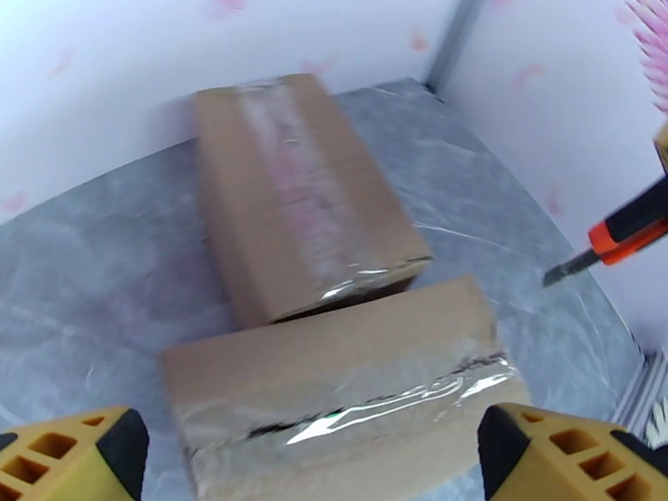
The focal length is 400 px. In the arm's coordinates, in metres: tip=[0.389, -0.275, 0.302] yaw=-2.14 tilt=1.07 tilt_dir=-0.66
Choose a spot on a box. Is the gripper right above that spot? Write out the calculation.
Box: pixel (310, 233)
Going straight down, the gripper lands at: (276, 451)
Gap right in the image ≈ 0.018 m
Gap up in the image ≈ 0.149 m
Image right, in the arm's axes = (cos(yaw), sin(yaw)) = (cos(-2.14), sin(-2.14)) = (-0.539, -0.842)
Image up, in the arm's axes = (-sin(yaw), cos(yaw)) = (0.842, -0.539)
Move = gap right × image right + gap up × image up = 0.018 × (-0.539, -0.842) + 0.149 × (0.842, -0.539) = (0.116, -0.095) m
Goal = tip + move = (0.389, -0.275) + (0.116, -0.095) = (0.505, -0.370) m
Length of the move = √(0.116² + (-0.095)²) = 0.150 m
Lined up (within 0.02 m)? 0.150 ≥ 0.02, so no
